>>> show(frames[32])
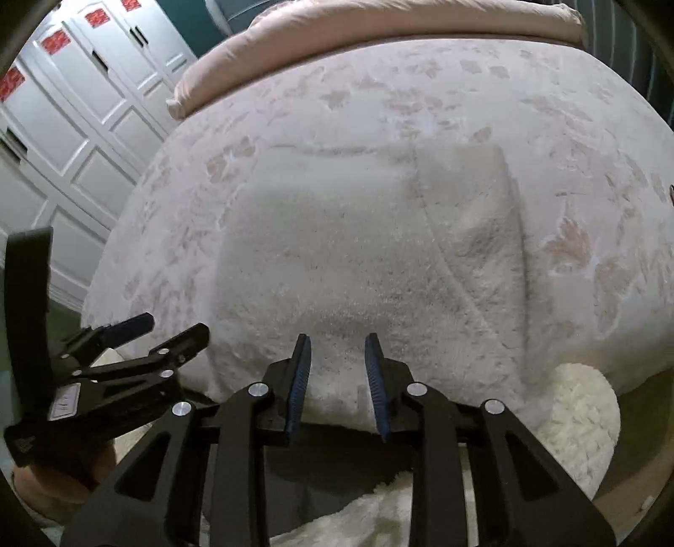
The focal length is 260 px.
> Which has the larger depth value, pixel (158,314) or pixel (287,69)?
It's pixel (287,69).
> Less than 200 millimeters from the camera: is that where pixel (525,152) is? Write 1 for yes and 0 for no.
0
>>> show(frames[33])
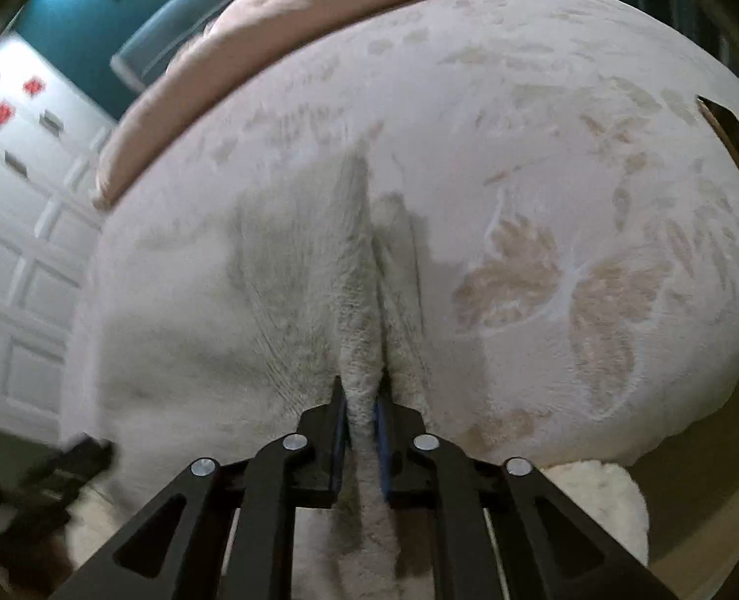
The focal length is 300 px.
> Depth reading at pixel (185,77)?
Somewhere near 529 millimeters.
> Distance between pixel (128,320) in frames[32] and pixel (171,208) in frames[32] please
Close to 341 millimeters.
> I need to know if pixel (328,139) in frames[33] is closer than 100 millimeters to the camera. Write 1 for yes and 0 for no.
0
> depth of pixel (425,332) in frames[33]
It's 159 millimeters away.
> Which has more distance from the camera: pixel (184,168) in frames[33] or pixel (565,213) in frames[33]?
Pixel (184,168) in frames[33], it's more distant.
